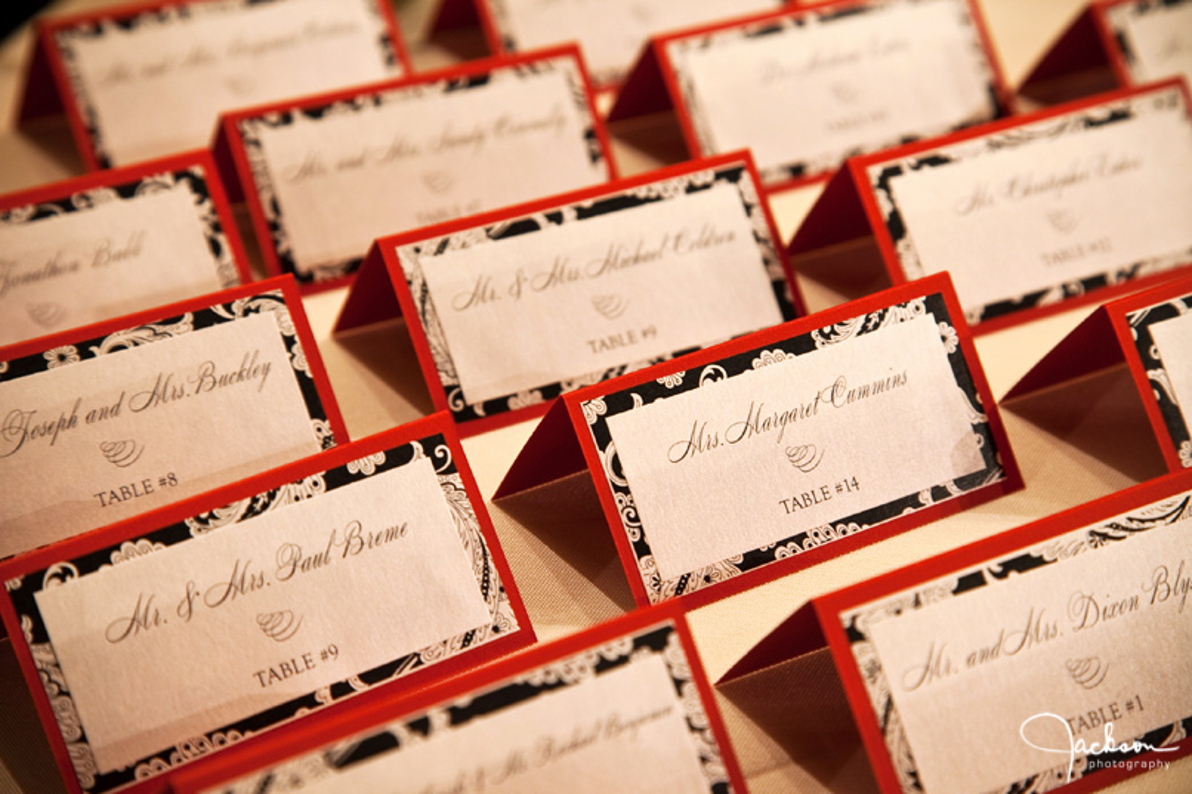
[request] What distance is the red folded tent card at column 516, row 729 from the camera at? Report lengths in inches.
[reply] 9.1 inches
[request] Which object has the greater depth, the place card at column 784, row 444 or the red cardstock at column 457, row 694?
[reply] The place card
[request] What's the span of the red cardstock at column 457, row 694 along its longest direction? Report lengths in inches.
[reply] 3.5 inches
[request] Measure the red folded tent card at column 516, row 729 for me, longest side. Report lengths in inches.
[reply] 3.6 inches
